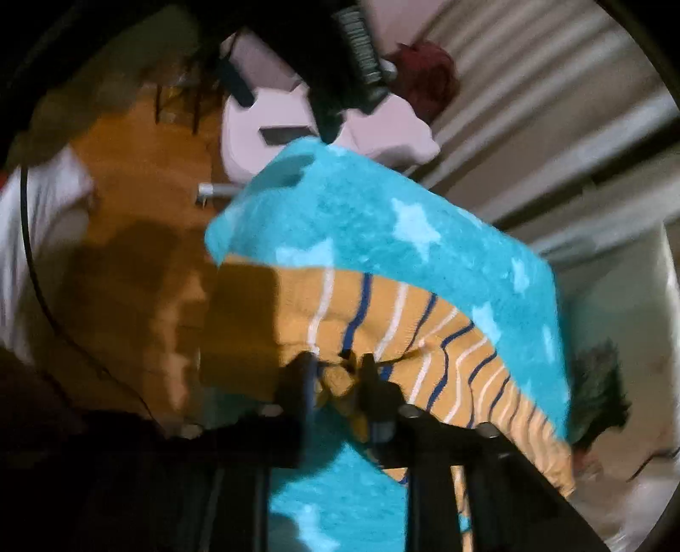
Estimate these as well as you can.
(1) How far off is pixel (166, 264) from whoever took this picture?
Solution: about 77.5 centimetres
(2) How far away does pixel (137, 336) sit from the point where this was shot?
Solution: about 65.0 centimetres
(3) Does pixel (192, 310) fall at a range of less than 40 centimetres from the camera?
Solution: no
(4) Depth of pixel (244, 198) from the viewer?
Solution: about 15.2 centimetres
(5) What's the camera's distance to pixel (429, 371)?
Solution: about 14.5 centimetres
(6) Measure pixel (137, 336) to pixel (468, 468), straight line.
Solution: about 90.4 centimetres
